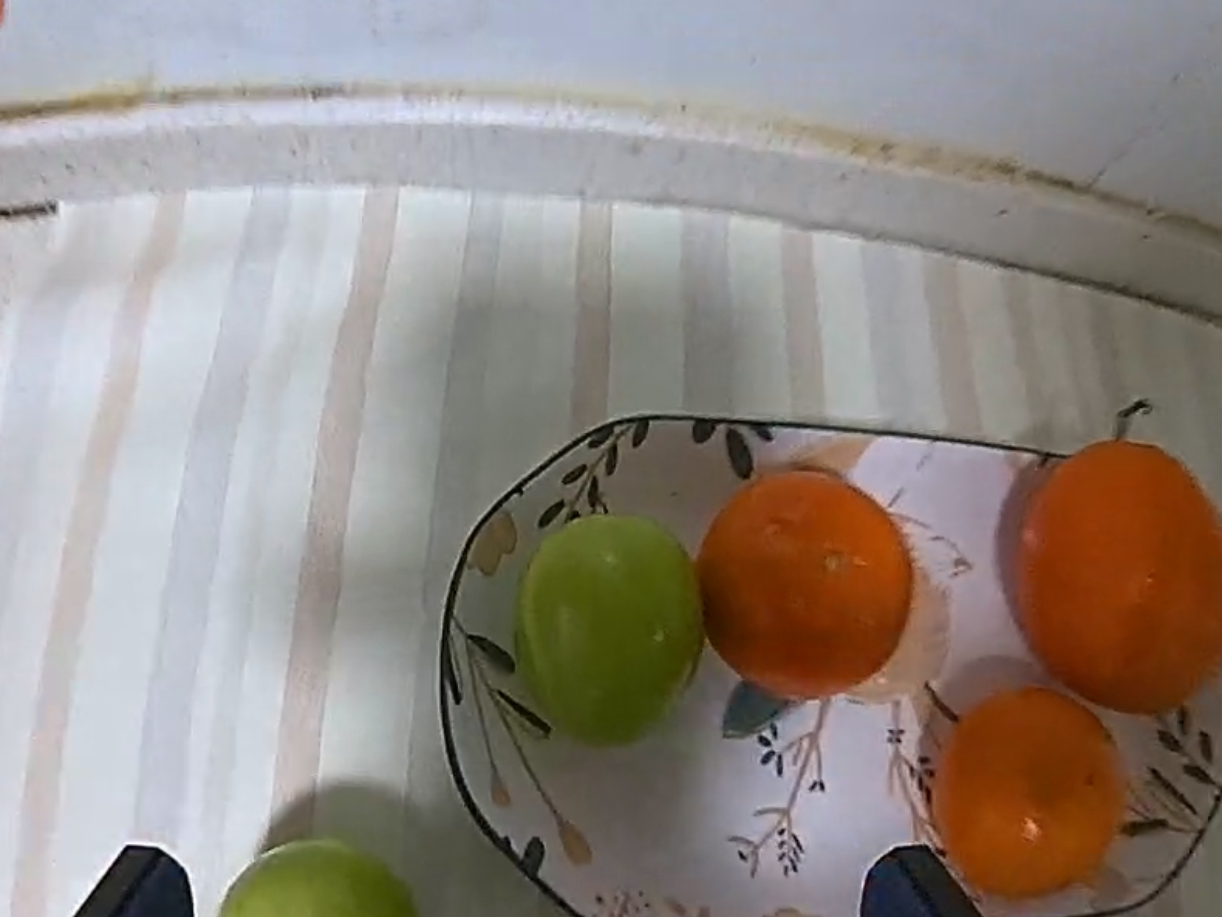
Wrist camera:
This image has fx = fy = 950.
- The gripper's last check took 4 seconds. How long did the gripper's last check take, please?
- The gripper's last check took 4 seconds.
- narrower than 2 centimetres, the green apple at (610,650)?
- no
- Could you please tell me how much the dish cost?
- Sorry, I can't tell its price.
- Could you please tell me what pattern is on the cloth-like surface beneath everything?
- Soft pastel stripes
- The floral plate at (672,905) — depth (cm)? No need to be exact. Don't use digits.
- twenty-six centimetres
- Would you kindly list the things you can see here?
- I can see green and orange fruit-like objects, a decorated dish, a light surface underneath and the dark tips of a gripper.
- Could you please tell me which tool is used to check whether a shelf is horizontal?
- A spirit level
